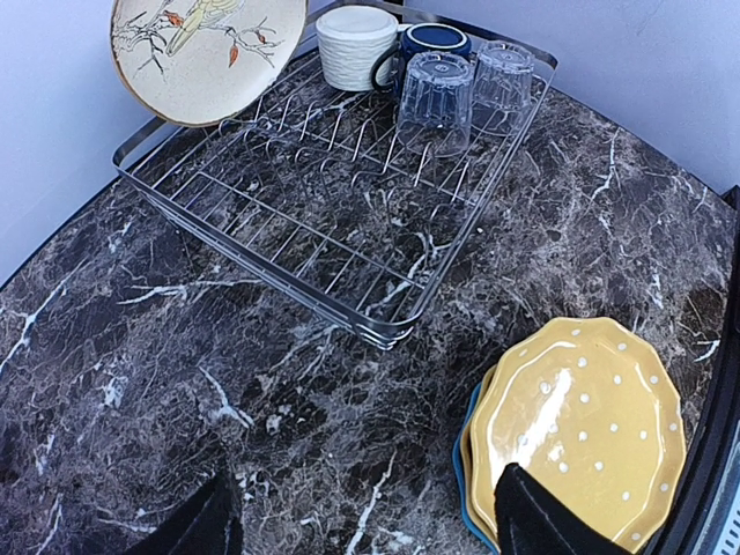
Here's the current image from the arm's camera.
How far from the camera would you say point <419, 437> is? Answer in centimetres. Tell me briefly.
29.1 cm from the camera.
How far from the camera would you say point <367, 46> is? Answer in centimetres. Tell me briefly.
40.4 cm from the camera.
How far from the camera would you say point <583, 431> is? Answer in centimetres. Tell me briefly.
24.3 cm from the camera.
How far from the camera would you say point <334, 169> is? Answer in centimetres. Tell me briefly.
43.4 cm from the camera.
